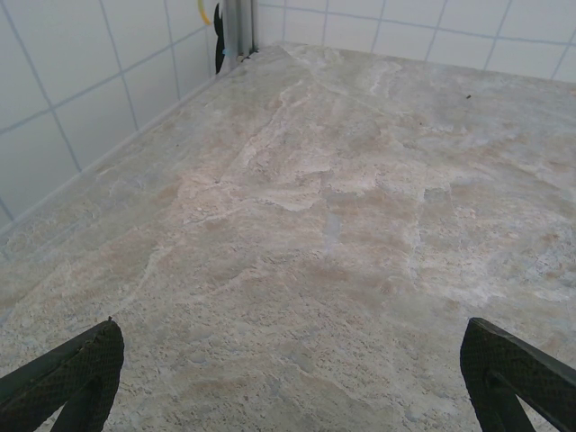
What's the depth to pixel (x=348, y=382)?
Depth: 14.9 centimetres.
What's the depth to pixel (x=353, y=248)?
Depth: 20.6 centimetres.
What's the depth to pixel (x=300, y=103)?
Depth: 34.9 centimetres.
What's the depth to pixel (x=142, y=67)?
Depth: 35.5 centimetres.
